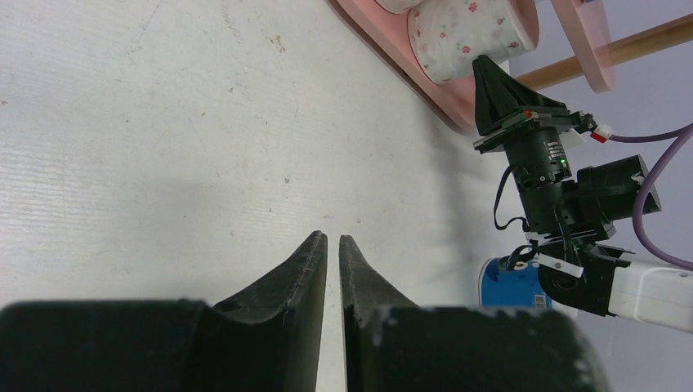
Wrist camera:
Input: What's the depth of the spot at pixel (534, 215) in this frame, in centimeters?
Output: 38.2 centimeters.
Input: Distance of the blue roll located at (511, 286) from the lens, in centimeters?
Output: 49.3 centimeters.
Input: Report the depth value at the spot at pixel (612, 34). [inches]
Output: 26.4 inches.
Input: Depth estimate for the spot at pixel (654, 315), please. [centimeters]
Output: 31.5 centimeters.
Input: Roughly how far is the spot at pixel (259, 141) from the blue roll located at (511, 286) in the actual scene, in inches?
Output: 15.8 inches.
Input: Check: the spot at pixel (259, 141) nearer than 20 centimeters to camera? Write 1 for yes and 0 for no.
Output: 0
